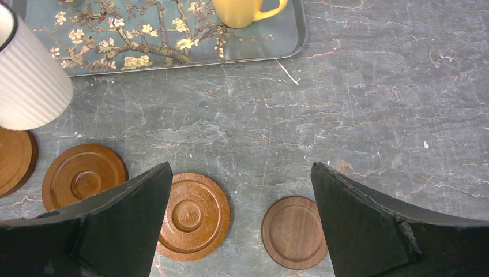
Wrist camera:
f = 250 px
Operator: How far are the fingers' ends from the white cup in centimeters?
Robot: The white cup lies roughly 22.2cm from the fingertips.
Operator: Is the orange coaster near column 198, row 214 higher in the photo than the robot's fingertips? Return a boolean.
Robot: False.
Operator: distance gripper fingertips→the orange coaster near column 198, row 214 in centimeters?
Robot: Right now, the orange coaster near column 198, row 214 is 19.7cm from the gripper tips.
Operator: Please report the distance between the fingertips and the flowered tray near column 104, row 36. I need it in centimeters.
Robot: The flowered tray is located 35.9cm from the end effector's fingertips.
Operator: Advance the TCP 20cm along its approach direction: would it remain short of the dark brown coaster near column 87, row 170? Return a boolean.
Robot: false
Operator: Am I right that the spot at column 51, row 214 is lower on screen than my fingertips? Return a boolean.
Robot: True.
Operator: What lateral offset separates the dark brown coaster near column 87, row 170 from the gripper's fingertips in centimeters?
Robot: The left/right gap between the gripper fingers and the dark brown coaster near column 87, row 170 measures 20.8cm to the left.
